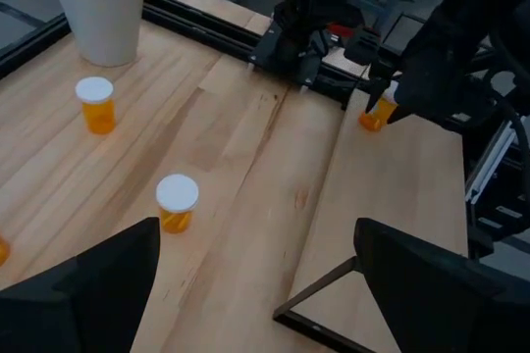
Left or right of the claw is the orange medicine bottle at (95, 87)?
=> Hmm, left.
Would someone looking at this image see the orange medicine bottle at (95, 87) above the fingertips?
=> Yes.
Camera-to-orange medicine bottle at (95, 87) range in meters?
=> I'd say 0.408 m.
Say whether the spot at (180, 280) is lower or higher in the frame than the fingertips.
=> The spot at (180, 280) is lower in the frame.
